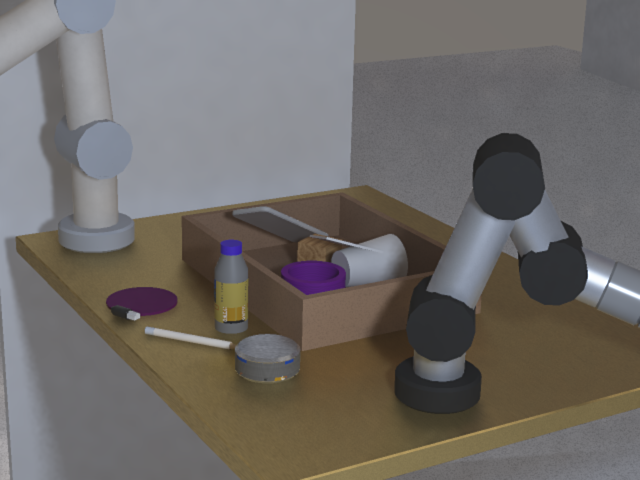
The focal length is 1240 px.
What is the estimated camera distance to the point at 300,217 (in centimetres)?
208.2

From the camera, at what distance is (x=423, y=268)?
191.6 cm

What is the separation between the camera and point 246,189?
239.4 centimetres

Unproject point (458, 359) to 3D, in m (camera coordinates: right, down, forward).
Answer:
(0.170, 0.147, 1.520)

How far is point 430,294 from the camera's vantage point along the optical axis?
1493 millimetres

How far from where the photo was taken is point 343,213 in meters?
2.108

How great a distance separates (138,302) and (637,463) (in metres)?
1.459

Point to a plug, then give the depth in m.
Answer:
(124,313), 1.763 m

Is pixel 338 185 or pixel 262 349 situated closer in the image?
pixel 262 349

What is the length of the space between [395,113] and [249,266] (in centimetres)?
429.2

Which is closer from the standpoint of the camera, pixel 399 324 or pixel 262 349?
pixel 262 349

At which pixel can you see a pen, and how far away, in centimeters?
(189, 338), 169.4 centimeters

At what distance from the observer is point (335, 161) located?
8.131ft

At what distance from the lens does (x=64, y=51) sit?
193.8 cm

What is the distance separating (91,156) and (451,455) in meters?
0.827

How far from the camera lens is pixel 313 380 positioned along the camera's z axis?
1595 millimetres

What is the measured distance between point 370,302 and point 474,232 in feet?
0.976

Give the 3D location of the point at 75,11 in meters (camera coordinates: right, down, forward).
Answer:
(-0.373, -0.349, 1.892)

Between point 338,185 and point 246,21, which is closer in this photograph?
point 246,21
